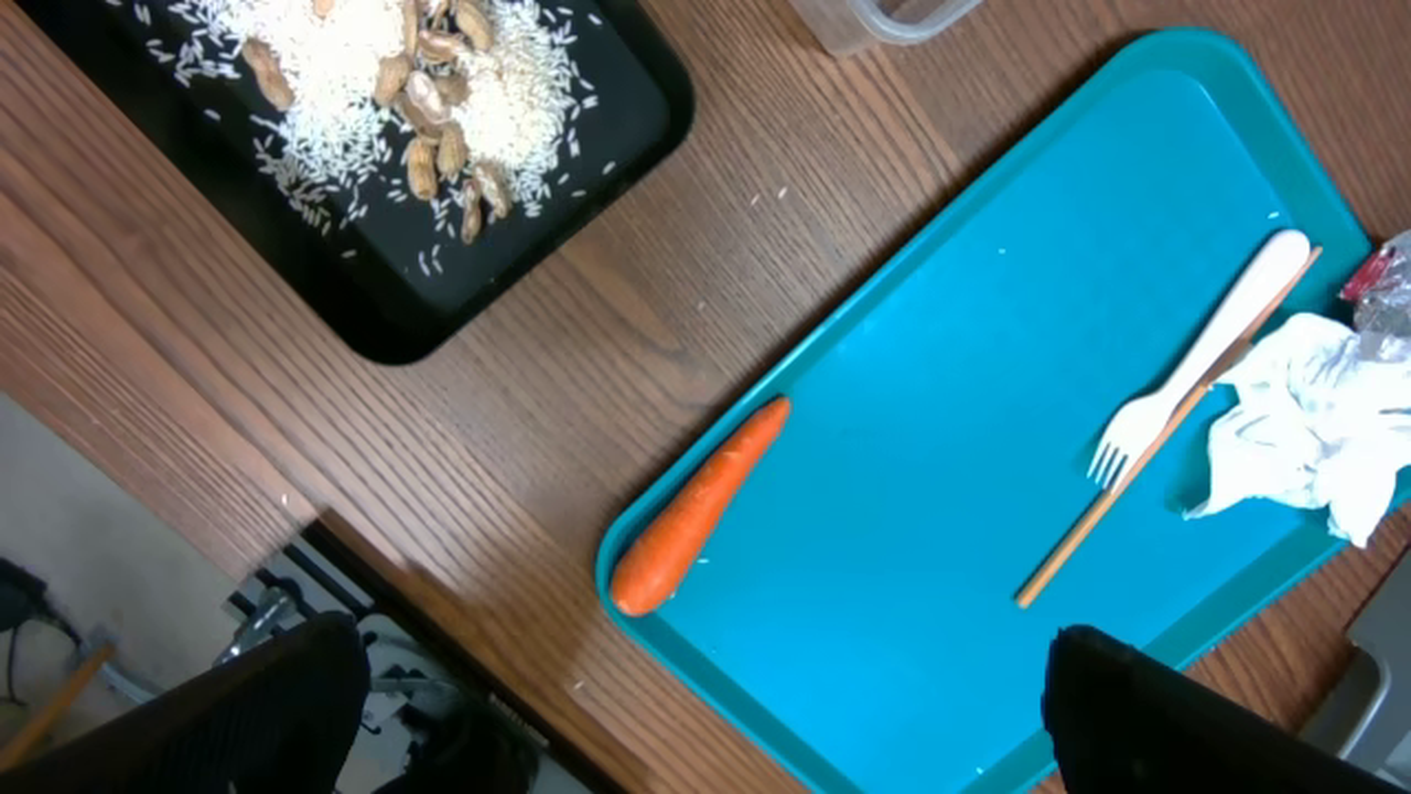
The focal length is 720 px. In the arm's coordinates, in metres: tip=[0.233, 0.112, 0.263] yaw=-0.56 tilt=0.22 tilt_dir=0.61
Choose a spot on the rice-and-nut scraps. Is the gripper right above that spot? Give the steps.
Rice-and-nut scraps: at (378, 78)
Where the gripper would land: (660, 329)
Offset right in the picture ≈ -0.121 m
Offset up in the picture ≈ 0.112 m
Picture right, in the arm's axes = (cos(yaw), sin(yaw)) = (cos(-0.56), sin(-0.56)) = (0.847, -0.531)
Picture up, in the arm's axes = (-sin(yaw), cos(yaw)) = (0.531, 0.847)
Move = offset right * picture right + offset up * picture up = -0.121 * (0.847, -0.531) + 0.112 * (0.531, 0.847) = (-0.043, 0.159) m
Goal = tip + move = (0.233, 0.112) + (-0.043, 0.159) = (0.190, 0.271) m
Length of the move = sqrt((-0.043)^2 + 0.159^2) = 0.165 m
Lined up (within 0.02 m)? 0.165 >= 0.02, so no
